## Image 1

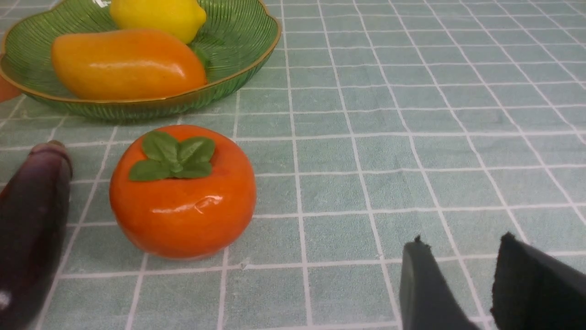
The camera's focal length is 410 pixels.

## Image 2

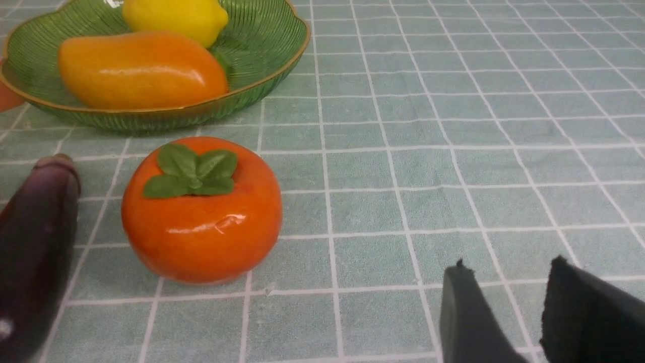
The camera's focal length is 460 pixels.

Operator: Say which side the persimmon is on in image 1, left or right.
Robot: left
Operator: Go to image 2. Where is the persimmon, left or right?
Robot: left
